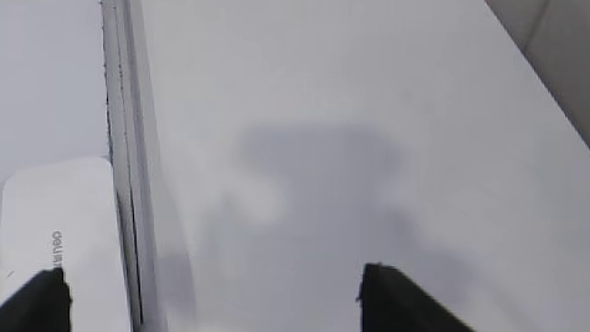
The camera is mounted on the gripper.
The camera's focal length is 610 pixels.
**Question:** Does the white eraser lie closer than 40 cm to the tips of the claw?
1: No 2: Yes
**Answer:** 2

